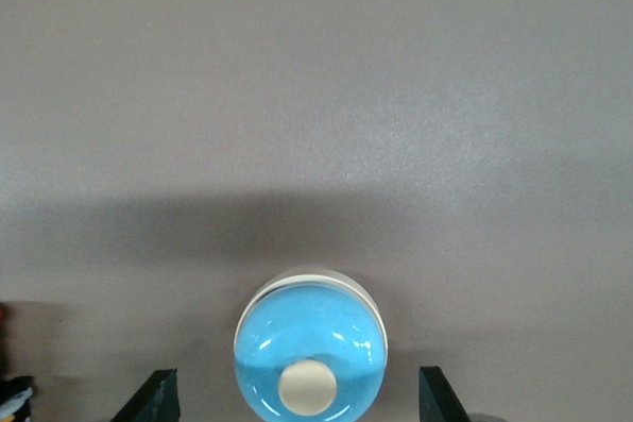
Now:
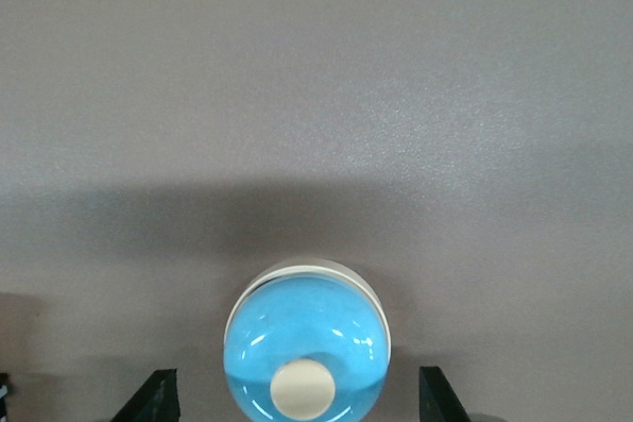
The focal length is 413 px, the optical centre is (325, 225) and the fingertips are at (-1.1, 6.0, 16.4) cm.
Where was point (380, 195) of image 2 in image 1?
[377, 209]
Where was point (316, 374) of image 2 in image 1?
[320, 373]
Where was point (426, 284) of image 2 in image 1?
[420, 291]
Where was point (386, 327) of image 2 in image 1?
[383, 332]
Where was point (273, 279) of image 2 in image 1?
[279, 287]
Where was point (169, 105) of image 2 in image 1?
[183, 128]
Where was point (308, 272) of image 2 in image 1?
[311, 281]
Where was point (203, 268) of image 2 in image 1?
[214, 277]
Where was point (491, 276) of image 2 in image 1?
[480, 284]
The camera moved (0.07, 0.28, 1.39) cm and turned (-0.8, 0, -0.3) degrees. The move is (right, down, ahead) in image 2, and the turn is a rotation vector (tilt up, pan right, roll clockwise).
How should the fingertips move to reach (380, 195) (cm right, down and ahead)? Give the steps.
Same point in image 1: (377, 209)
Lens distortion: small
With the camera's turn undone = (377, 209) rotated by (0.8, 0, 0.3) degrees = (377, 203)
Parallax in y = 203 - 195 = 8 px, too small to triangulate
Depth by eye ≈ 16.0 cm
Right of the camera = (x - centre x) * depth / focal length = (380 - 325) * 16.0 / 413 = 2.1 cm
Down from the camera = (y - centre y) * depth / focal length = (195 - 225) * 16.0 / 413 = -1.2 cm
Offset = (right, down, depth) - fingertips = (2.1, -1.2, 16.0) - (-1.1, 6.0, 16.4) = (3.2, -7.2, -0.4) cm
Would the fingertips close on that exact spot? no
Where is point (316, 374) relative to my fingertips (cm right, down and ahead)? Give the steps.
Same point in image 1: (320, 373)
Lens distortion: small
With the camera's turn undone = (320, 373) rotated by (0.8, 0, 0.3) degrees = (319, 366)
Parallax in y = 366 - 374 = -8 px, too small to triangulate
Depth by eye ≈ 12.6 cm
Right of the camera = (x - centre x) * depth / focal length = (316 - 325) * 12.6 / 413 = -0.3 cm
Down from the camera = (y - centre y) * depth / focal length = (374 - 225) * 12.6 / 413 = 4.5 cm
Offset = (right, down, depth) - fingertips = (-0.3, 4.5, 12.6) - (-1.1, 6.0, 16.4) = (0.8, -1.5, -3.8) cm
Would the fingertips close on that exact spot? no
